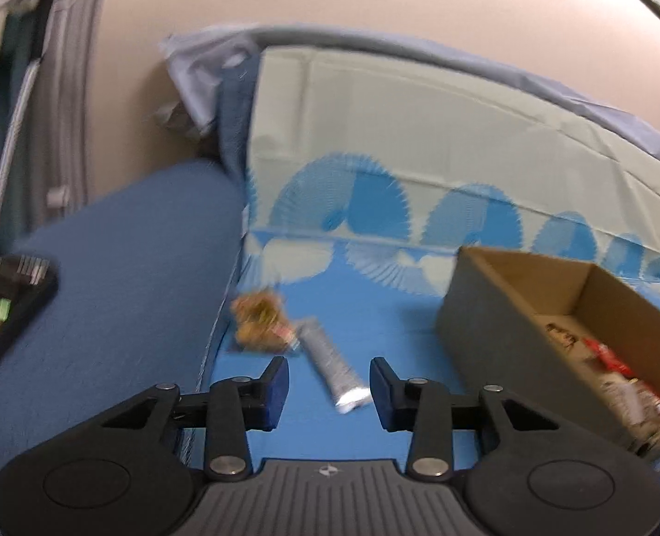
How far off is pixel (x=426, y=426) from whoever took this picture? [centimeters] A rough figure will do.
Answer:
7 cm.
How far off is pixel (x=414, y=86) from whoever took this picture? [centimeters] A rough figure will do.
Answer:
62 cm.
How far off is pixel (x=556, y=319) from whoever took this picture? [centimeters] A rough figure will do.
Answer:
48 cm.
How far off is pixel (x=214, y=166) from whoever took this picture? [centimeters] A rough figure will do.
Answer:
60 cm.
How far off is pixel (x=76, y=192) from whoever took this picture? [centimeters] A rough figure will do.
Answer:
69 cm.
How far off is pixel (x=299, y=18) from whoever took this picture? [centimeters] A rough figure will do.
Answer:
67 cm.
